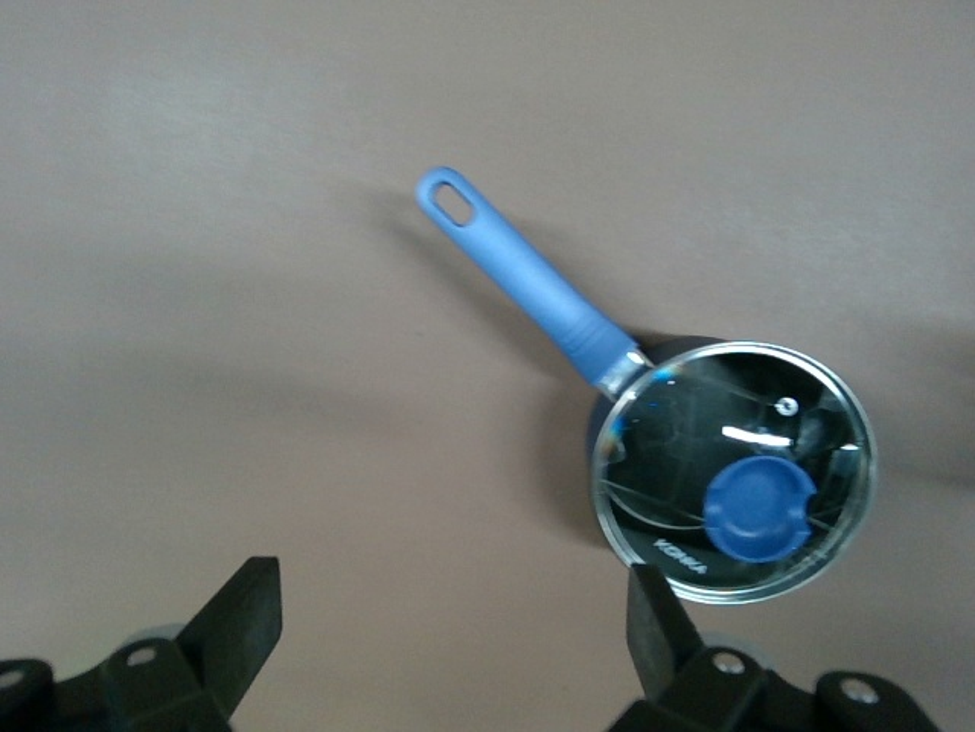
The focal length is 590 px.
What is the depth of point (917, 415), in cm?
43.4
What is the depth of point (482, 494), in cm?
46.1
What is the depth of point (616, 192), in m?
0.417
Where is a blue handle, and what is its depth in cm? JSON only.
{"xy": [587, 336], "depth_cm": 34.7}
